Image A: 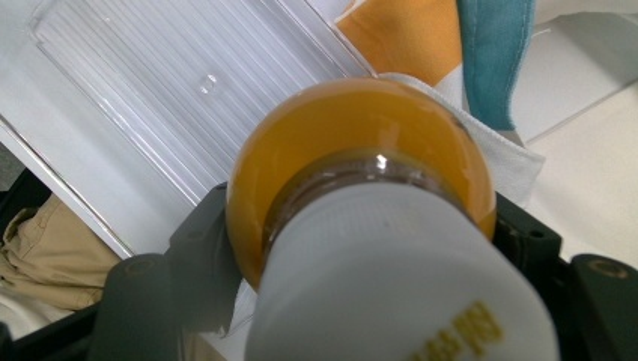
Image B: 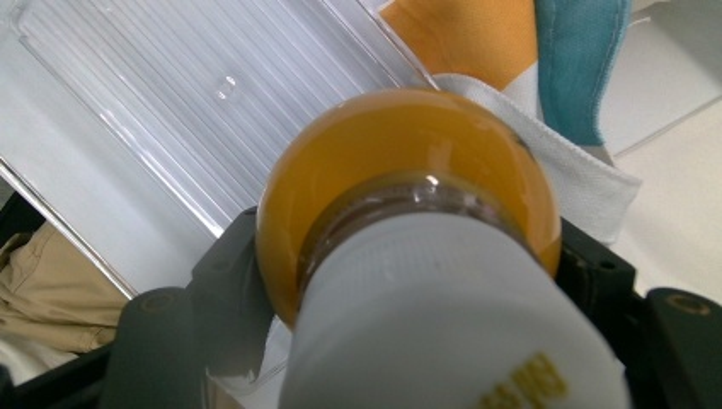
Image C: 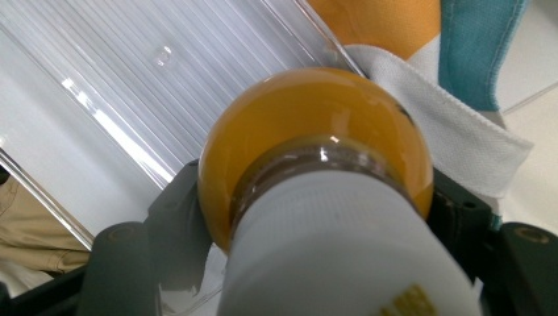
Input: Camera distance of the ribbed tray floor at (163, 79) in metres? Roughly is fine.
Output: approximately 0.20 m
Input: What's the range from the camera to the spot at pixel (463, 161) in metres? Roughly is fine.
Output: approximately 0.10 m
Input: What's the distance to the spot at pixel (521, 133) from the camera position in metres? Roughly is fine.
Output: approximately 0.18 m
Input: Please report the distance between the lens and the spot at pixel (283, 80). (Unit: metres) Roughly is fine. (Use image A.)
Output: approximately 0.23 m
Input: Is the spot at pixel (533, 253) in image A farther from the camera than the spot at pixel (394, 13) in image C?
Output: nope
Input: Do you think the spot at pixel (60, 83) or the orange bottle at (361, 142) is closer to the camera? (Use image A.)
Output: the orange bottle at (361, 142)
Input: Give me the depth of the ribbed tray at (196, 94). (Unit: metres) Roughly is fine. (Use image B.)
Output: approximately 0.22 m
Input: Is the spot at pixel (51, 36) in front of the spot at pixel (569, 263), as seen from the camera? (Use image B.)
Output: nope
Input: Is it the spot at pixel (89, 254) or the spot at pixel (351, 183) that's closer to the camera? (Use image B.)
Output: the spot at pixel (351, 183)
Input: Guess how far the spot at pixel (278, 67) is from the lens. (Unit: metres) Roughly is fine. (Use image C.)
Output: approximately 0.19 m
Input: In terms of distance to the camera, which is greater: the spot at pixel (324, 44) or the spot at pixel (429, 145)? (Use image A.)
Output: the spot at pixel (324, 44)
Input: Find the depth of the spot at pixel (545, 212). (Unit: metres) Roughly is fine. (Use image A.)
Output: approximately 0.22 m
